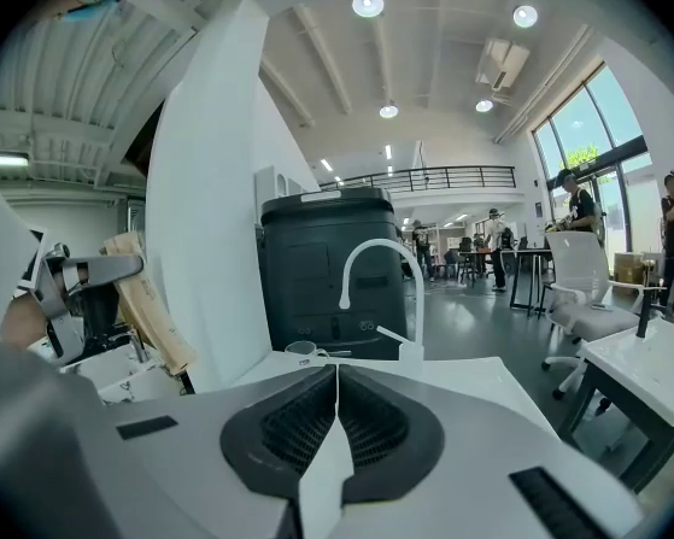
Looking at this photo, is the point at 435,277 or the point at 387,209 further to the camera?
the point at 435,277

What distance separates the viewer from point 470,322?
1.937m

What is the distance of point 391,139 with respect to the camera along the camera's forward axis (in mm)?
4466

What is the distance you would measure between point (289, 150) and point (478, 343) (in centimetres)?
363.1

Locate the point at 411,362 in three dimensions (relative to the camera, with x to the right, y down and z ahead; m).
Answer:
(0.165, 0.205, 0.358)

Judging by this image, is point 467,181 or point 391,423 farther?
point 467,181

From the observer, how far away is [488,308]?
7.190 feet

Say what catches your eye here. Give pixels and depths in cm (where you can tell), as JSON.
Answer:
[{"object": "tap", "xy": [418, 303], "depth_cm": 34.6}, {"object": "cup", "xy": [302, 350]}]

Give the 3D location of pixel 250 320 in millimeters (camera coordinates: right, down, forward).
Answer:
(-280, 162, 543)

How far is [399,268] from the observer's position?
66.8 cm

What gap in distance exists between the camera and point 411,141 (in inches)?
172.83

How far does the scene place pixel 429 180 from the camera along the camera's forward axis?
15.490 feet

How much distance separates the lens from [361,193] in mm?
554

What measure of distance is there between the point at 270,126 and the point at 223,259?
2644 millimetres

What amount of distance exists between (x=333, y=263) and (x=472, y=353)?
1704mm

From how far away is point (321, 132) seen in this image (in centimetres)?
472.2

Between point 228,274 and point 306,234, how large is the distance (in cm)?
28.7

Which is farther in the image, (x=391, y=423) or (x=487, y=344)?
(x=487, y=344)
